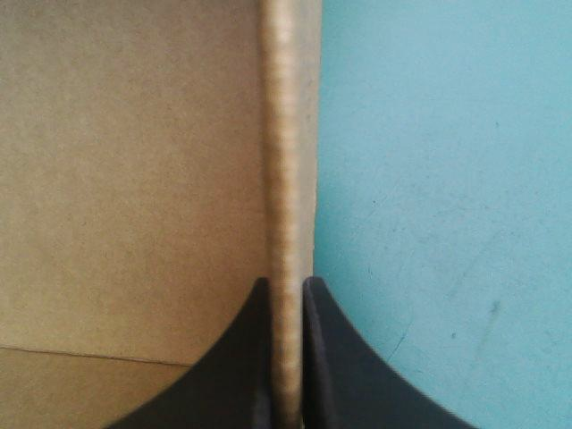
| depth at the teal-green table cover at 447,223 | 348 mm |
| pixel 84,55 or pixel 524,198 farther away | pixel 524,198 |
| pixel 282,327-pixel 391,103 closer to camera | pixel 282,327 |
| pixel 362,350 camera depth | 84 mm |
| measured depth of pixel 81,271 | 192 mm |
| sensor-to-pixel 531,332 distance | 327 mm |
| d(pixel 531,332, the teal-green table cover at 447,223) | 97 mm |
